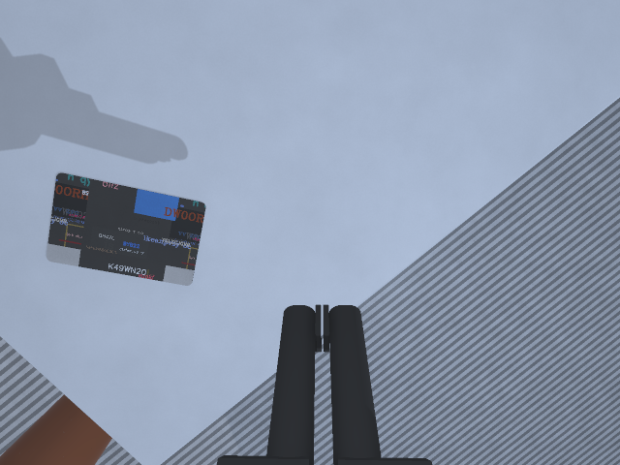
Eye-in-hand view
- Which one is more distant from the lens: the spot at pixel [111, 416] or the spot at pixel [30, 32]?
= spot at pixel [111, 416]
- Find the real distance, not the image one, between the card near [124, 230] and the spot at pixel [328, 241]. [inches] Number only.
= 5.0
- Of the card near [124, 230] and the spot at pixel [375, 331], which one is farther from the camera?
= spot at pixel [375, 331]
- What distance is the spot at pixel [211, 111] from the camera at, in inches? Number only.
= 7.5
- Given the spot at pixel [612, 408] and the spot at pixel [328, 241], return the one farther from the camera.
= spot at pixel [612, 408]
